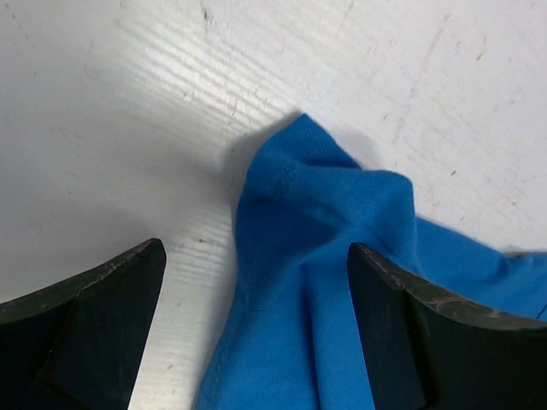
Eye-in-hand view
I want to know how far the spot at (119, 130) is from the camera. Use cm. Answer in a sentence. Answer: The depth is 13.1 cm.
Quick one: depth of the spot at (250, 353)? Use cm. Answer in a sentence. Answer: It's 17.9 cm away.
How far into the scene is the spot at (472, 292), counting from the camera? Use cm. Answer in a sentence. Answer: I'd say 24.6 cm.
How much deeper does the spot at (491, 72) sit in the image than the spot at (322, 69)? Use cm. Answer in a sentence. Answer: My estimate is 4.2 cm.
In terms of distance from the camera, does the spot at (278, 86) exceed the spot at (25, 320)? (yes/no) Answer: Yes
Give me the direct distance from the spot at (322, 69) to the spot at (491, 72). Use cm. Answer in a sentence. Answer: My estimate is 10.8 cm.
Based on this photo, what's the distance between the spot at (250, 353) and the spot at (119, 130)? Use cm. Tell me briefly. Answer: About 12.1 cm, straight-line.
